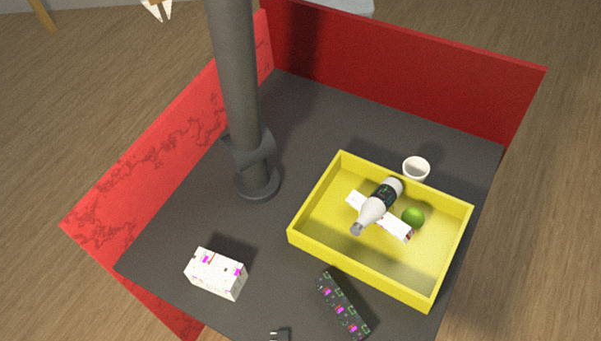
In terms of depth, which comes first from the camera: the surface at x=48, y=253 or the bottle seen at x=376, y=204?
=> bottle seen at x=376, y=204
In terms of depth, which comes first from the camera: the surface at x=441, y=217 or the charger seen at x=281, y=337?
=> charger seen at x=281, y=337
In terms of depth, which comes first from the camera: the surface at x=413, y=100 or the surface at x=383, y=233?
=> surface at x=383, y=233
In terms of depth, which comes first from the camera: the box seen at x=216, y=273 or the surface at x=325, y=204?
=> box seen at x=216, y=273
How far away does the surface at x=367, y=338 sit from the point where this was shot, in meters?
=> 1.09
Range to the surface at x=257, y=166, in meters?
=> 1.22
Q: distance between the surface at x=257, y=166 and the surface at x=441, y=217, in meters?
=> 0.53
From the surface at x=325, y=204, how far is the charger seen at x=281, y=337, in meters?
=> 0.39
